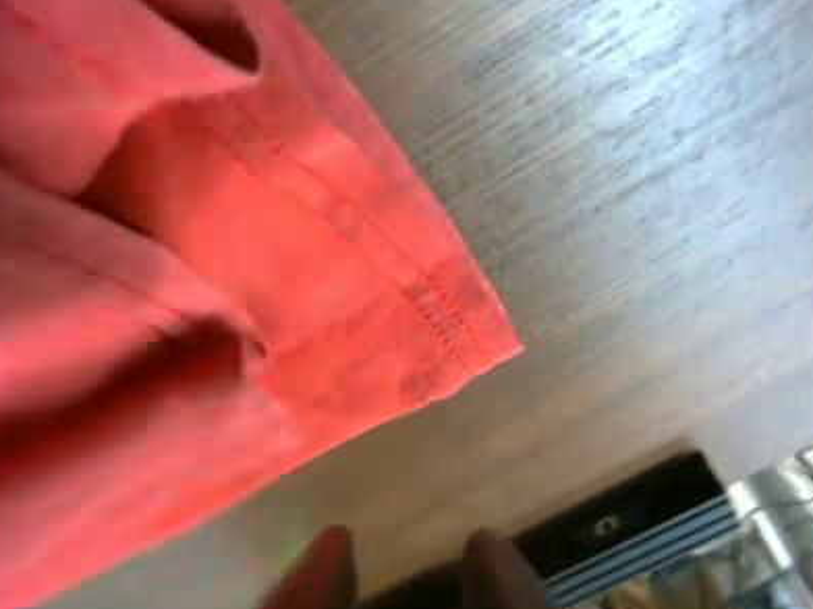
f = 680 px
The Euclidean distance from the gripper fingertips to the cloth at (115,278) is 6.2 centimetres.
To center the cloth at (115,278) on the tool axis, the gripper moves 4.6 centimetres to the left and 3.2 centimetres up.
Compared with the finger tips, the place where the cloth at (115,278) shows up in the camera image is higher.
